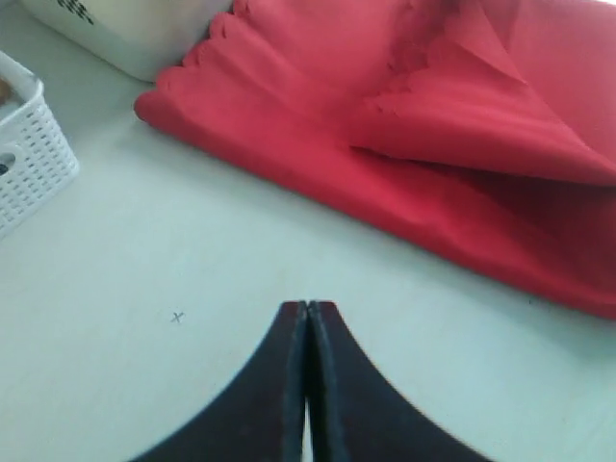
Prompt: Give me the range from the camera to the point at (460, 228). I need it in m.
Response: Roughly 0.34 metres.

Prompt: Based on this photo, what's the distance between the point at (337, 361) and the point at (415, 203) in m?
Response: Roughly 0.28 metres.

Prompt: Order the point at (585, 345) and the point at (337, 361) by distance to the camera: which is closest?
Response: The point at (337, 361).

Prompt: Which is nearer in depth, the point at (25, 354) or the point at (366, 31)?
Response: The point at (25, 354).

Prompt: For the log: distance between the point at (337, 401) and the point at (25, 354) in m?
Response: Roughly 0.31 metres.

